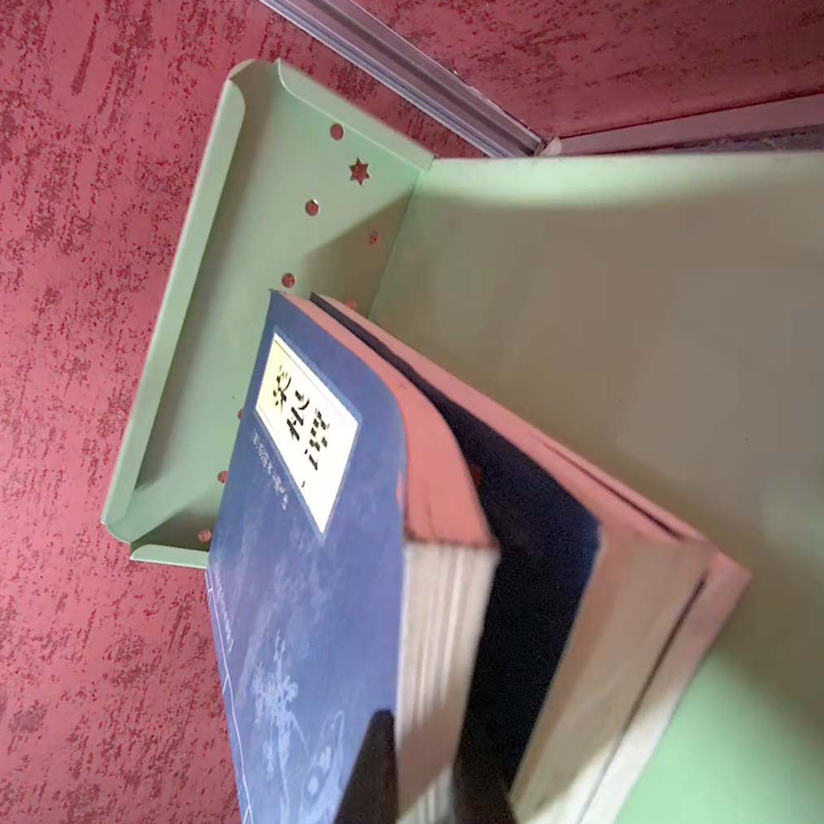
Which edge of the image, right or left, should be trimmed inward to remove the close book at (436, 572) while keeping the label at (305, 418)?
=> right
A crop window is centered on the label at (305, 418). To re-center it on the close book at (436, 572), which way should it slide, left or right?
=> right
